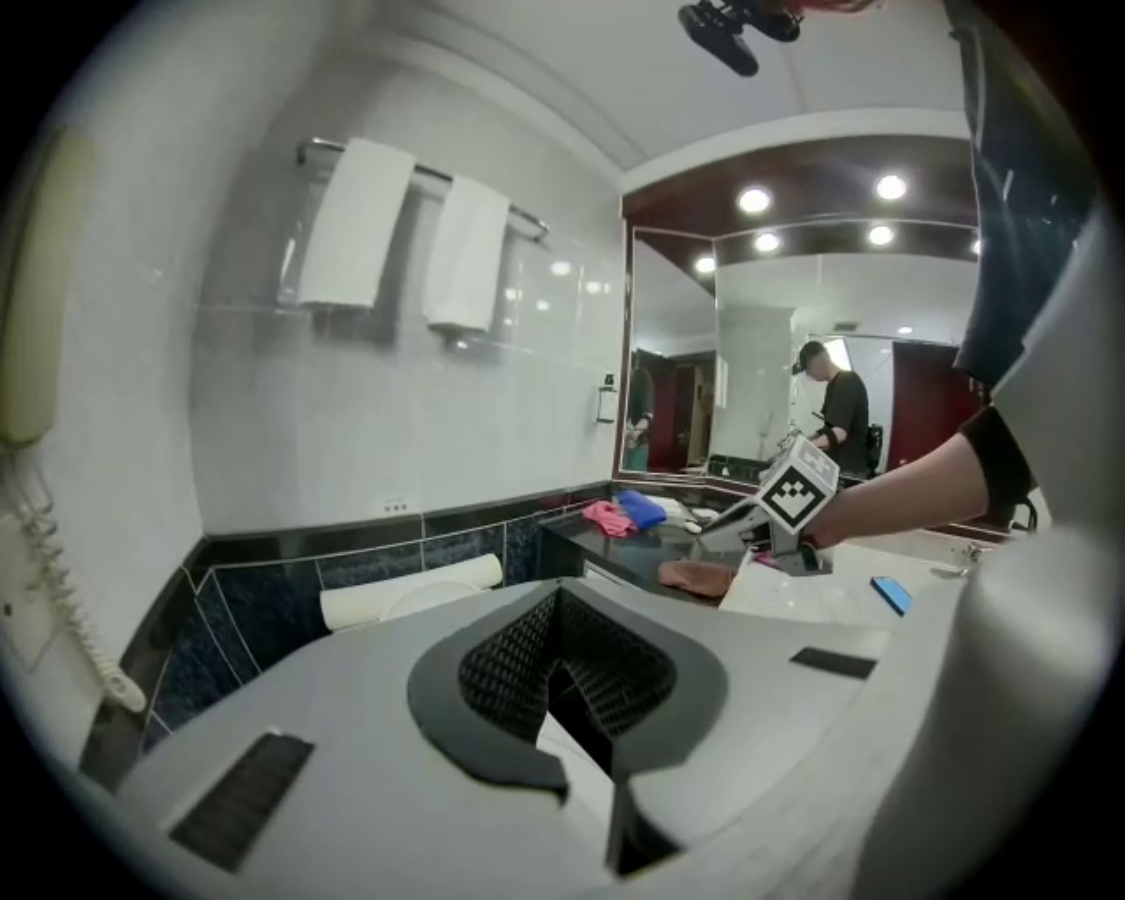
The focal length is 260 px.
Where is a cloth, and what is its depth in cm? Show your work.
Pixel: (603, 514)
Opposite edges: (590, 505), (629, 532)
Size in the image = √((629 - 590)² + (532 - 505)²) = 47 px
True size ≈ 15.2 cm
Distance from the camera = focal length · true size / size in the image = 260 · 15.2 / 47 = 84.1 cm
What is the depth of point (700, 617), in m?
0.071
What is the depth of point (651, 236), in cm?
91.5
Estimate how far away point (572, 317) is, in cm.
77.2
